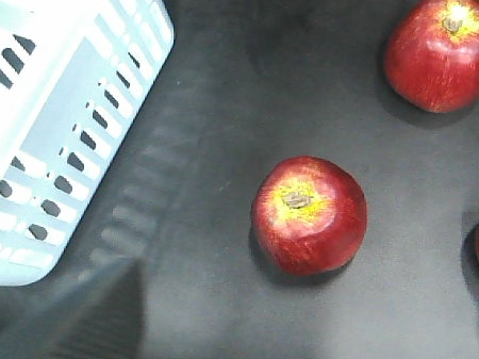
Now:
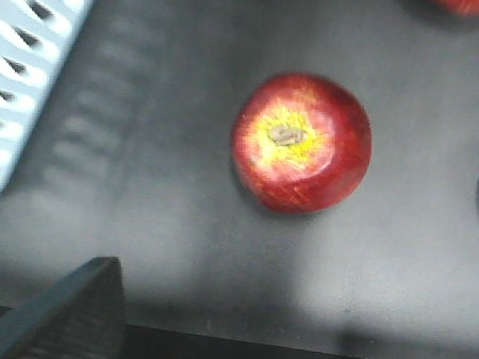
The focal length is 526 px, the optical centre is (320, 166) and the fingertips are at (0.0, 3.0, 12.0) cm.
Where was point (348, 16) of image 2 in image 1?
[344, 117]
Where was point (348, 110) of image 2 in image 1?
[346, 182]
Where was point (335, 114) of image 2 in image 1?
[336, 183]
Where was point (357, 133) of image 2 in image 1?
[354, 200]
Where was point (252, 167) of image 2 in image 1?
[270, 226]
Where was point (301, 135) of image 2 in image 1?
[309, 199]
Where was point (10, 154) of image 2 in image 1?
[63, 235]
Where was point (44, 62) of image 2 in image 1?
[99, 159]
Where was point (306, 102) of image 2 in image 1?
[312, 174]
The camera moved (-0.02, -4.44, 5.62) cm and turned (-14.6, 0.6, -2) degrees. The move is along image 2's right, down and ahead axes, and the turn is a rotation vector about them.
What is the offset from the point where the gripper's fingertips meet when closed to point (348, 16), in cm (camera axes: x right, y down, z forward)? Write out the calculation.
Match in image 1: (344, 117)
Lens distortion: small
With the camera's turn undone = (344, 117) rotated by (14.6, -0.6, 2) degrees = (344, -24)
Shift in y = -24 - 16 = -40 px
Pixels from centre = -24 - 166 = -190 px
Depth = (focal length · move down - pixels from centre · move ahead) / shift = (526 · (-4.44) - (-190) · 5.62) / (-40) = (-2335.44 - (-1067.8)) / (-40) = -1267.64 / (-40) = 31.7 cm
Right of the camera = (x - centre x) · depth / focal length = (348 - 320) · 31.7 / 526 = 1.7 cm
Down from the camera = (y - centre y) · depth / focal length = (16 - 166) · 31.7 / 526 = -9.0 cm
From the fingertips = (right, down, depth) - fingertips = (1.7, -9.0, 31.7) - (0.0, 3.0, 12.0) = (1.7, -12.0, 19.7) cm
Is that point where the fingertips would close? no
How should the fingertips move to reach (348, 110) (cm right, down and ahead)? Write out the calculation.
Match in image 1: (346, 182)
Lens distortion: small
With the camera's turn undone = (346, 182) rotated by (14.6, -0.6, 2) degrees = (343, 47)
Shift in y = 47 - 110 = -63 px
Pixels from centre = 47 - 166 = -119 px
Depth = (focal length · move down - pixels from centre · move ahead) / shift = (526 · (-4.44) - (-119) · 5.62) / (-63) = (-2335.44 - (-668.78)) / (-63) = -1666.66 / (-63) = 26.5 cm
Right of the camera = (x - centre x) · depth / focal length = (348 - 320) · 26.5 / 526 = 1.4 cm
Down from the camera = (y - centre y) · depth / focal length = (110 - 166) · 26.5 / 526 = -2.8 cm
From the fingertips = (right, down, depth) - fingertips = (1.4, -2.8, 26.5) - (0.0, 3.0, 12.0) = (1.4, -5.8, 14.5) cm
Is that point where the fingertips would close? no
